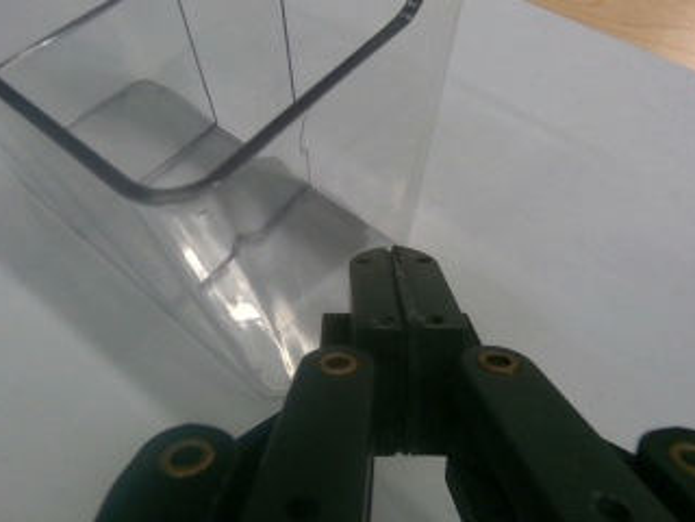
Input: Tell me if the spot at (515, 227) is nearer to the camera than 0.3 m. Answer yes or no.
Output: Yes.
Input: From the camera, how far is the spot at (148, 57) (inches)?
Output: Estimated at 7.2 in.
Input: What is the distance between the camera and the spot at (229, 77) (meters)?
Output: Looks like 0.184 m.
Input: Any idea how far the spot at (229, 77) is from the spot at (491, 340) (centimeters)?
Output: About 13.8 cm, straight-line.
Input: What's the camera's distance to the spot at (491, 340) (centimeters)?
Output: Estimated at 13.0 cm.
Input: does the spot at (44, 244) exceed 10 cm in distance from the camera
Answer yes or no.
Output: Yes.
